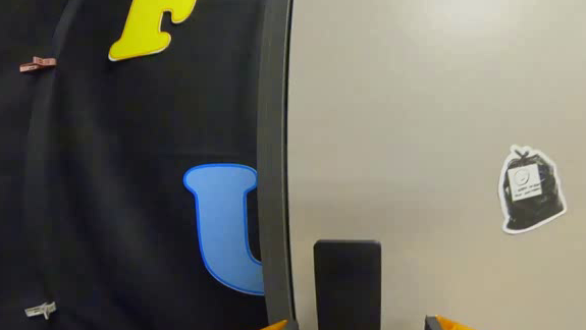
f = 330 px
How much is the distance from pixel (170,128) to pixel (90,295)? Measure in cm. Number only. 55.3
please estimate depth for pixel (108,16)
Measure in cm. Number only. 74.3
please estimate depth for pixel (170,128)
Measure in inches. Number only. 28.2
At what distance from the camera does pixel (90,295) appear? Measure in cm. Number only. 71.1
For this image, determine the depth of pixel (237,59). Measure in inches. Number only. 28.0
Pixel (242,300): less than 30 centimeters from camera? No.
